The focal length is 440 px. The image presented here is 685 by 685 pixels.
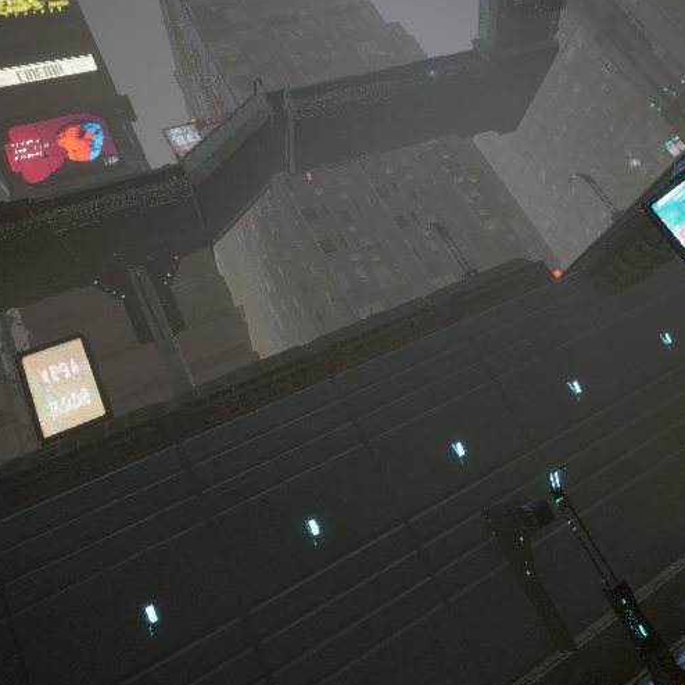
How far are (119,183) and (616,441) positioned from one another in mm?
23755

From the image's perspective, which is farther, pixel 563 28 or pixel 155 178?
pixel 563 28

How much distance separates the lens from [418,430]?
16695mm

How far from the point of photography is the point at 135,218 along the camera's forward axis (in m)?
21.4

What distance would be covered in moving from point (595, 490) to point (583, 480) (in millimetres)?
539

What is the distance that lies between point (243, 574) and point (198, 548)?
1.68m

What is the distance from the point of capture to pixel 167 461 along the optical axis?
15.5m

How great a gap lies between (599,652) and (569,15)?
70103 mm

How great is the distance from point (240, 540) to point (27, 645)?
21.2 ft

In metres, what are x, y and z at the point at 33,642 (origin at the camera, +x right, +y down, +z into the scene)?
(-9.05, 8.88, 13.27)

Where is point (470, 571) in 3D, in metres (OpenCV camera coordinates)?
(4.48, 7.99, 14.80)

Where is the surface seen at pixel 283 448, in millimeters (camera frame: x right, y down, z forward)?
(-2081, 3869, 16031)

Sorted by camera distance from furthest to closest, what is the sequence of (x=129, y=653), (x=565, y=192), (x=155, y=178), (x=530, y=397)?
1. (x=565, y=192)
2. (x=155, y=178)
3. (x=530, y=397)
4. (x=129, y=653)

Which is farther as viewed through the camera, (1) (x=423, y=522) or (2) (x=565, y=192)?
(2) (x=565, y=192)

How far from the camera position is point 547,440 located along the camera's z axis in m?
17.4

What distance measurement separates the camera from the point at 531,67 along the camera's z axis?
28.1 m

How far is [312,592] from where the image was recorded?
46.5 feet

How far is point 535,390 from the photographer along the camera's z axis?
1806cm

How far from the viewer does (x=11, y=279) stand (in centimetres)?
2138

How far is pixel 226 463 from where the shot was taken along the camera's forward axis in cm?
1561

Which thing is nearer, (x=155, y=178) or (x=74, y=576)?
(x=74, y=576)

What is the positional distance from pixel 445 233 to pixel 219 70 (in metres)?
25.9

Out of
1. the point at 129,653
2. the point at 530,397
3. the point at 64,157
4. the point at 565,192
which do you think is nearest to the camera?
the point at 129,653
